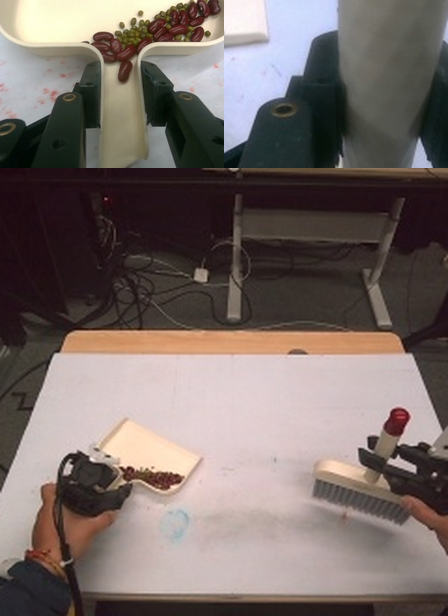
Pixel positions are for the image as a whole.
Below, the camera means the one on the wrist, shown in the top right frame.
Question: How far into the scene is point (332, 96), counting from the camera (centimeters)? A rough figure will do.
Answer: About 8 centimeters.

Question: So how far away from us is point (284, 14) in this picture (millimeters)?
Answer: About 425 millimeters.

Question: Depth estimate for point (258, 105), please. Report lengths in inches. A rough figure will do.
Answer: About 13 inches.

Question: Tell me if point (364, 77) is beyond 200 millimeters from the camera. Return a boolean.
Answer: False

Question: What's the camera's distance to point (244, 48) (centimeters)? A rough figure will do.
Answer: About 38 centimeters.

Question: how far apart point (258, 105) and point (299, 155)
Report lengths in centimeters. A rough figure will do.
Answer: About 27 centimeters.

